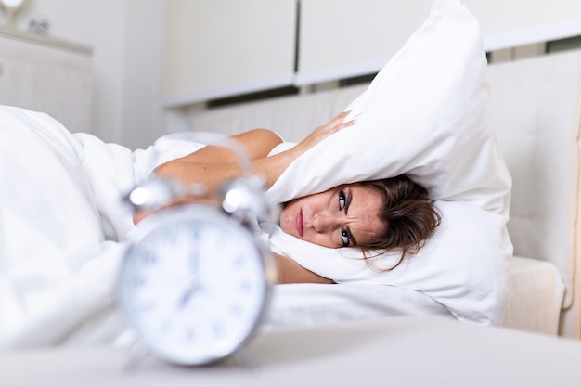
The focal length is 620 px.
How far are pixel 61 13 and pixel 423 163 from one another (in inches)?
108

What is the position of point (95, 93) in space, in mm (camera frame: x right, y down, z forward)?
(-1120, -575, 3576)

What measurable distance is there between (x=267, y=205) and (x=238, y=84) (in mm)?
2642

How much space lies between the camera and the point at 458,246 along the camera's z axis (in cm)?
133

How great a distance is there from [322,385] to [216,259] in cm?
15

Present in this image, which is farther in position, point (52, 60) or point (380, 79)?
point (52, 60)

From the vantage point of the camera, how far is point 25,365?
0.54 m

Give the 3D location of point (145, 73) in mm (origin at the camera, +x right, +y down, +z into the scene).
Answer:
(-871, -718, 3742)

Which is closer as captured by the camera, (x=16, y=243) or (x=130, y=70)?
(x=16, y=243)

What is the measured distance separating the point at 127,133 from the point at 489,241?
108 inches

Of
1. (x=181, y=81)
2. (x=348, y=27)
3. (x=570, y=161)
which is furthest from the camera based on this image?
(x=181, y=81)

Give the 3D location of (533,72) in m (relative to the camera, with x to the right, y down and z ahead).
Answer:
(0.70, -0.35, 1.81)

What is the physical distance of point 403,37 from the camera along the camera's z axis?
2.38m

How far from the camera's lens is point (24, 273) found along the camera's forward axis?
2.60ft

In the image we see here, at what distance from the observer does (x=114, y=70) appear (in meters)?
3.66

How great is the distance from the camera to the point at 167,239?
587mm

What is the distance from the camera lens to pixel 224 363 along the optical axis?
1.90 feet

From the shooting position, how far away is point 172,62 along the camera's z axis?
143 inches

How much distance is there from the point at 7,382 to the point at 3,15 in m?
3.16

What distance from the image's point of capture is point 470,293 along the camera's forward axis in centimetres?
131

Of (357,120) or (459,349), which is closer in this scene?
(459,349)

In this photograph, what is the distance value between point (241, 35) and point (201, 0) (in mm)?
431

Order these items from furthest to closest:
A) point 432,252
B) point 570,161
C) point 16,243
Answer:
point 570,161 > point 432,252 > point 16,243
